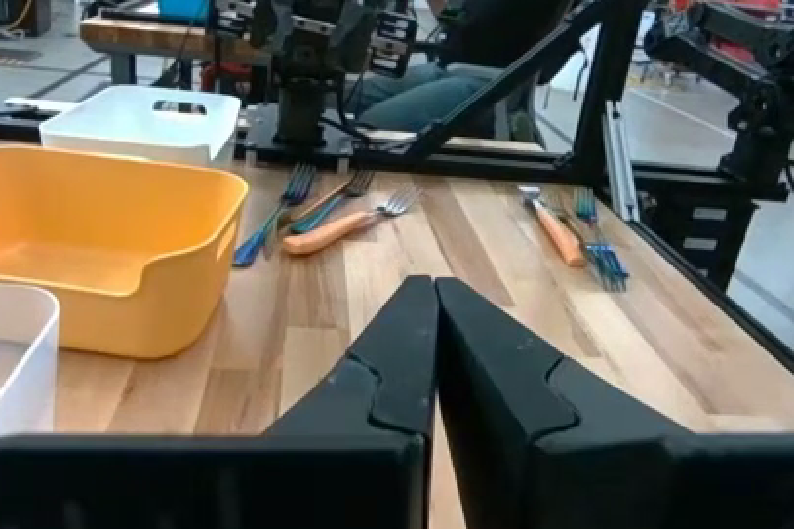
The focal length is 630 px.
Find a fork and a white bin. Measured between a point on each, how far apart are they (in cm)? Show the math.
Fork: at (305, 243), depth ≈ 54.1 cm
White bin: at (131, 122), depth ≈ 57.9 cm
Gap in the image plane ≈ 19.6 cm
Depth gap = 57.9 - 54.1 = 3.8 cm
Straight-line distance = √(gap in the image plane² + depth gap²) = √(19.6² + 3.8²) = 20.0 cm
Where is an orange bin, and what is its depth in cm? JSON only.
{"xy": [92, 227], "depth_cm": 48.5}
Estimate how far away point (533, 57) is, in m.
0.751
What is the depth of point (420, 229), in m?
0.620
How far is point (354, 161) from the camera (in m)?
0.765
